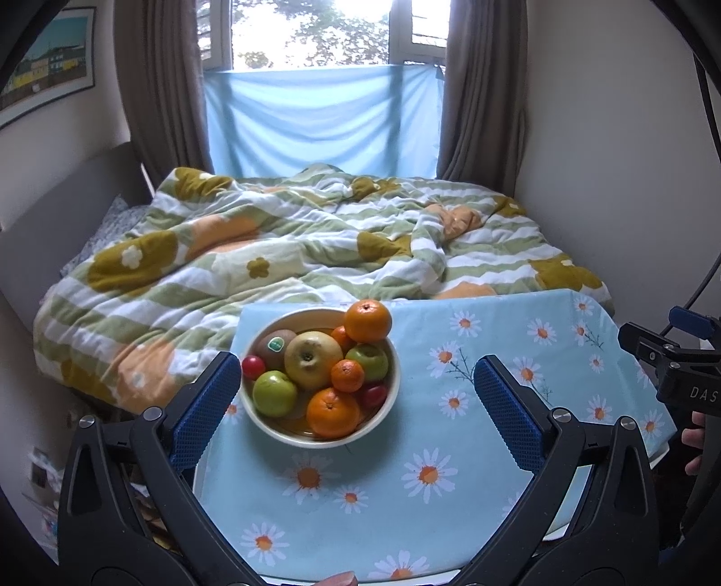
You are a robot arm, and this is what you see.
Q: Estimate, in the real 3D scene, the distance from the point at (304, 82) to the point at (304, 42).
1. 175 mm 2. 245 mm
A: 2.
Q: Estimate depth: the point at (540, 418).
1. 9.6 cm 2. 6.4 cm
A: 2.
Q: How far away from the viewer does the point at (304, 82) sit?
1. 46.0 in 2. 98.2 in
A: 1.
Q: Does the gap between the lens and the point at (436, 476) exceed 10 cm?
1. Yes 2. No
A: 1.
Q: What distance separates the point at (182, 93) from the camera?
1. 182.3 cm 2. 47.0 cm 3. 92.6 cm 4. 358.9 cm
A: 3.
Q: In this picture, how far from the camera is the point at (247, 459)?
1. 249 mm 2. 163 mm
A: 1.
